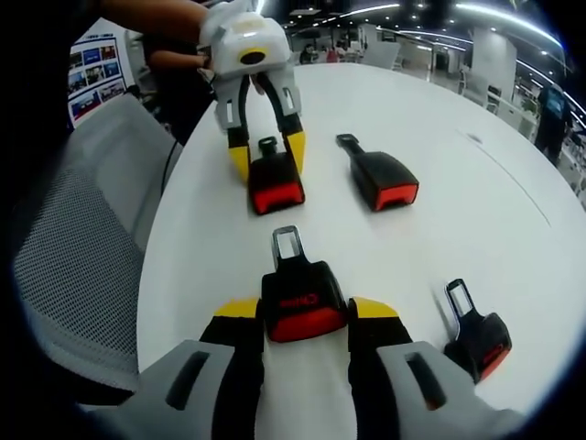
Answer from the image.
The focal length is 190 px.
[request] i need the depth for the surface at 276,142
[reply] 29 cm
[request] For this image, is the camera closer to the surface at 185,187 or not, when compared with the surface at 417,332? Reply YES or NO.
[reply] NO
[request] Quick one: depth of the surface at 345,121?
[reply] 33 cm
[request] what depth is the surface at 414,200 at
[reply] 17 cm
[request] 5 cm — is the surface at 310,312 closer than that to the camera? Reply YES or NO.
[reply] NO
